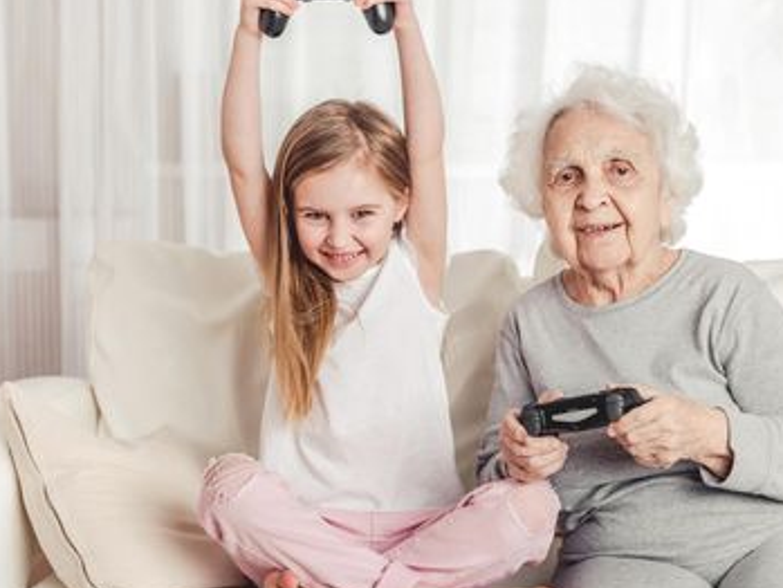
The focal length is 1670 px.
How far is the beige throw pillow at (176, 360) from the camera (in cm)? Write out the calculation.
Opposite edges: (201, 248), (201, 450)
Real size ≈ 29.9 cm
Apparent size = 450 - 248 = 202 px
Distance = focal length × real size / apparent size = 1670 × 29.9 / 202 = 247.2 cm
